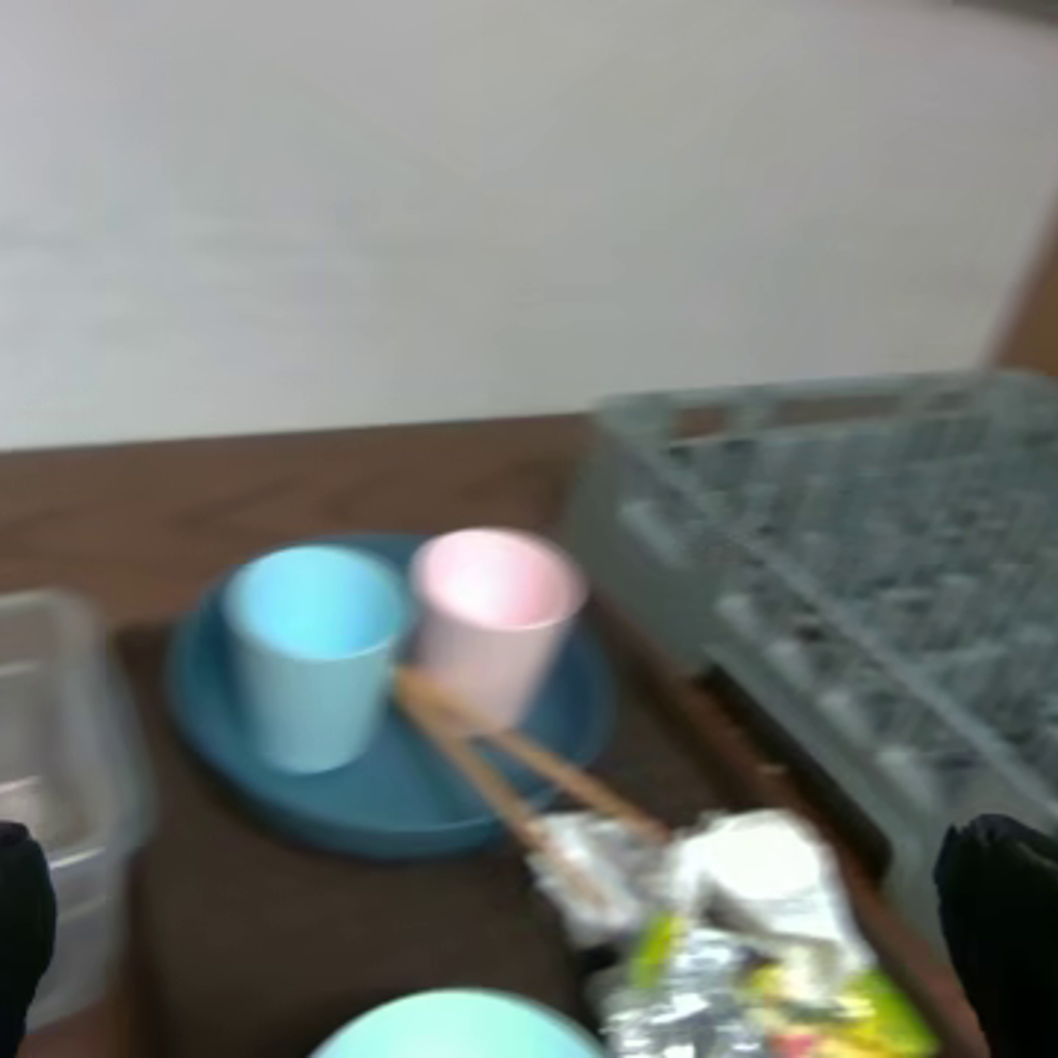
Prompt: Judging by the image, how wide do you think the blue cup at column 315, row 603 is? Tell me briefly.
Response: Close to 7.0 centimeters.

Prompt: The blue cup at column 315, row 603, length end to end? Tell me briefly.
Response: Looks like 9.9 centimeters.

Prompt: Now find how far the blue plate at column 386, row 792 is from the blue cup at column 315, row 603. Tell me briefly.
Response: Close to 9.3 centimeters.

